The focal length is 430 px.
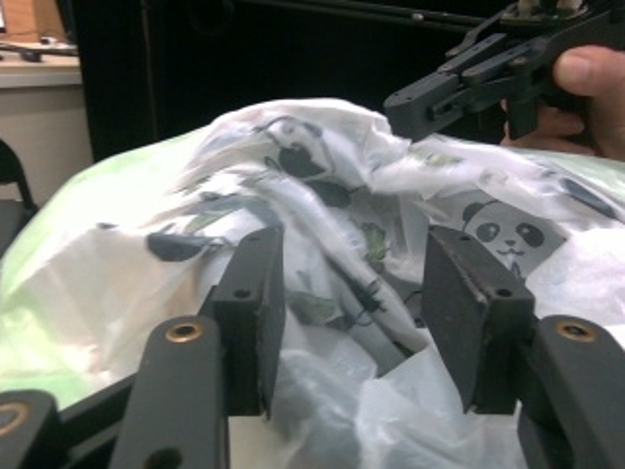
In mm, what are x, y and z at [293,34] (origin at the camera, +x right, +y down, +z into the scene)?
(-56, -610, 1288)

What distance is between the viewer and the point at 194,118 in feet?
5.22

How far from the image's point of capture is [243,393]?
0.07 meters

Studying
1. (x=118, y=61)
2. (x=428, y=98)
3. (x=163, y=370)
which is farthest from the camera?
(x=118, y=61)

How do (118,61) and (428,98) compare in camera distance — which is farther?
(118,61)

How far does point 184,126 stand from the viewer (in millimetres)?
1591

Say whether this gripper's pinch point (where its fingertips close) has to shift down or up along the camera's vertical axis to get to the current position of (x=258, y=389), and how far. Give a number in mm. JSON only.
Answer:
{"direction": "down", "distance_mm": 20}

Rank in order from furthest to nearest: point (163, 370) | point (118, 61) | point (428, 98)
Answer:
1. point (118, 61)
2. point (428, 98)
3. point (163, 370)

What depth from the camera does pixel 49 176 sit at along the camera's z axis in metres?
1.61

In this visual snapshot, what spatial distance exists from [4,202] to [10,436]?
4.657 feet

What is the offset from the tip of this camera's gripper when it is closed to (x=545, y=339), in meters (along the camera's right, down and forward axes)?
(0.026, 0.009, -0.047)

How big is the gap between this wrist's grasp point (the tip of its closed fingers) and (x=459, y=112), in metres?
0.14

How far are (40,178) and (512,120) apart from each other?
5.793 feet

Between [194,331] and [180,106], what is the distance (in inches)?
64.00

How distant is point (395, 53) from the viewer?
3.774 feet

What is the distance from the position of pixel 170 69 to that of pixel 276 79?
1.289 feet

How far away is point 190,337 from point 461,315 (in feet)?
0.16

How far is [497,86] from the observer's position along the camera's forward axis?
20.7cm

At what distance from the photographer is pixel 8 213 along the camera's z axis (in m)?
1.14

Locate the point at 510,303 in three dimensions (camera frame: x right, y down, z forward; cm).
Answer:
(3.3, 1.2, 7.1)

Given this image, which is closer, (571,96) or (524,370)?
(524,370)

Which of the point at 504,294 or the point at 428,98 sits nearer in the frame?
the point at 504,294

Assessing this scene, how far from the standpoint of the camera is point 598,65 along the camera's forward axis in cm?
19.7

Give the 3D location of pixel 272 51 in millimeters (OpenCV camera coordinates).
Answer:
(-127, -580, 1344)

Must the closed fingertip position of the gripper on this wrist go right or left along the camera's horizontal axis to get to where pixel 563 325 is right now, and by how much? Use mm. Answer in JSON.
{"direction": "right", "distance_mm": 32}

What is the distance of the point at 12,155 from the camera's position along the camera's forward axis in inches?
33.89

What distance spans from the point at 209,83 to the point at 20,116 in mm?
648
